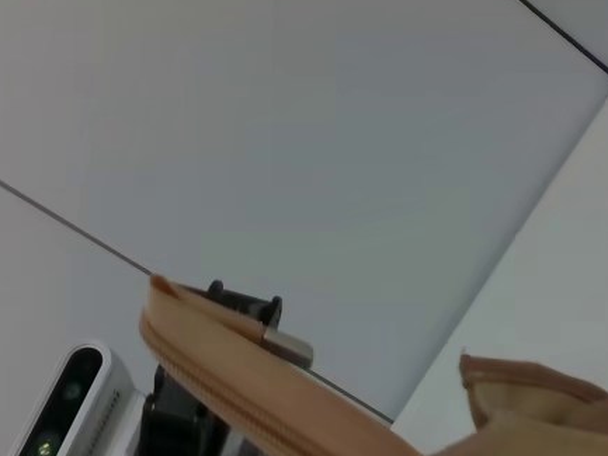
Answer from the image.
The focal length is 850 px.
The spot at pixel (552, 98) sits 82 centimetres from the camera.
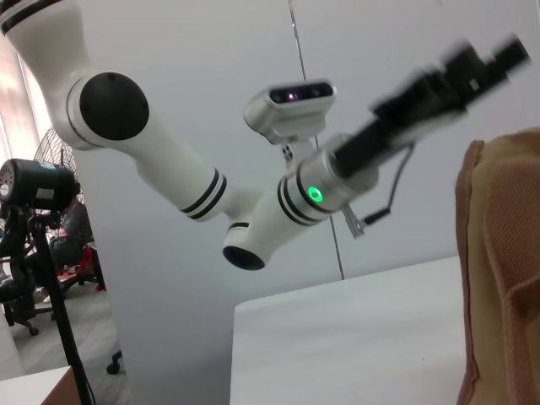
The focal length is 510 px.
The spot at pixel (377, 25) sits 83 centimetres from the camera.
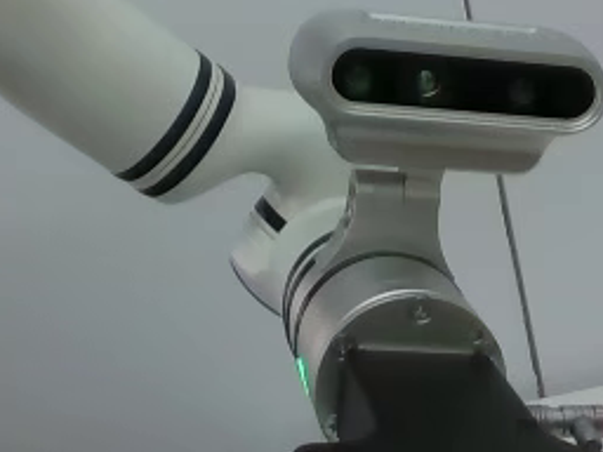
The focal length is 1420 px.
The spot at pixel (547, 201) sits 86 centimetres from the camera.
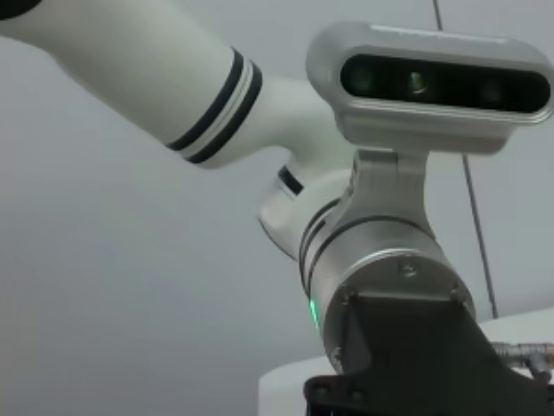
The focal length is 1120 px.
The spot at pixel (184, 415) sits 88 centimetres from the camera.
